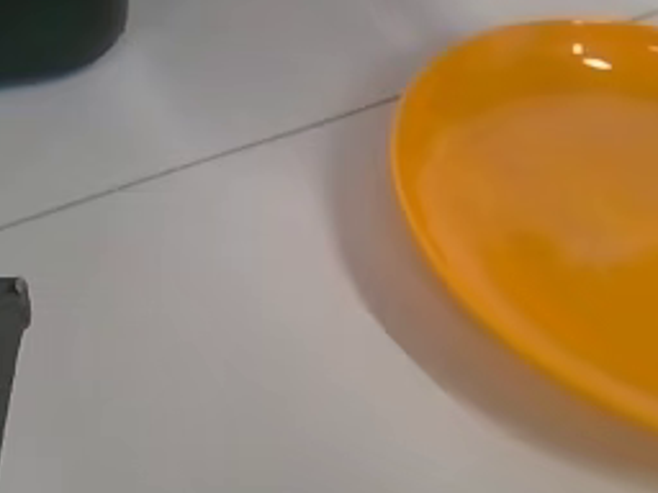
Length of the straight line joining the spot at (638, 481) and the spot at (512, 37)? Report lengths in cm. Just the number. 18
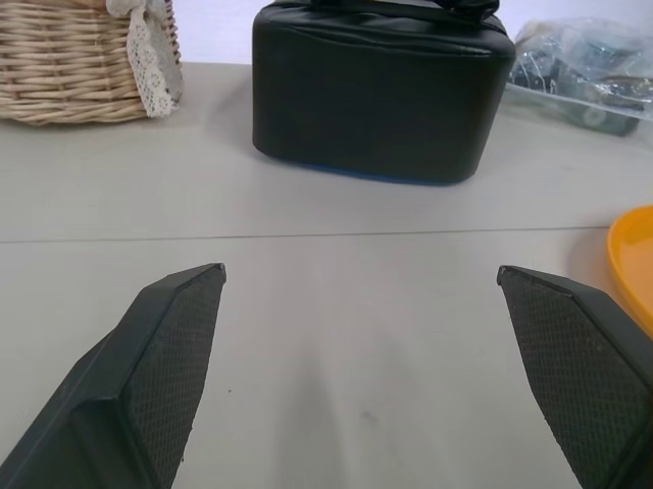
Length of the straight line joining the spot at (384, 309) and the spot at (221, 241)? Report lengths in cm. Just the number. 11
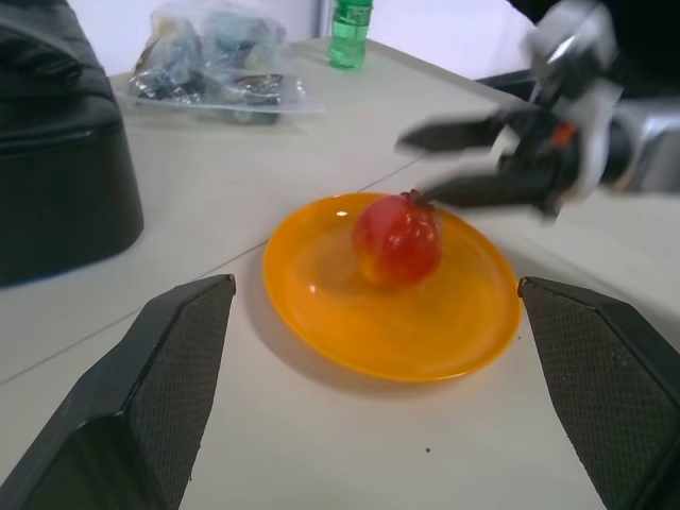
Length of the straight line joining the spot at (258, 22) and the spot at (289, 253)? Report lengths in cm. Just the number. 39
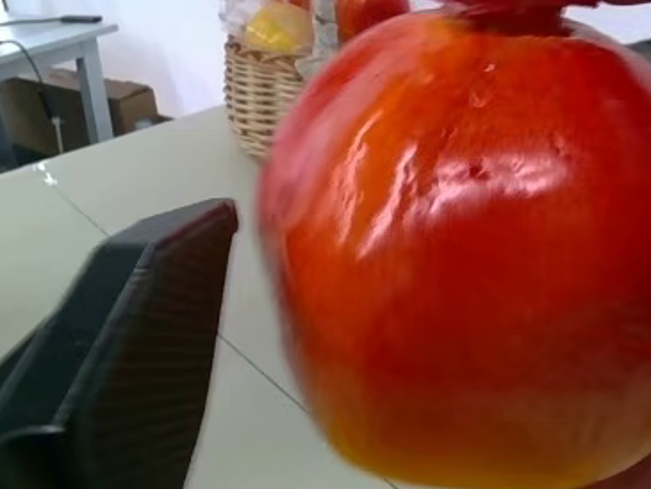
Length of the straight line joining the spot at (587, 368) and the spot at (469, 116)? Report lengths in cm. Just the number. 3
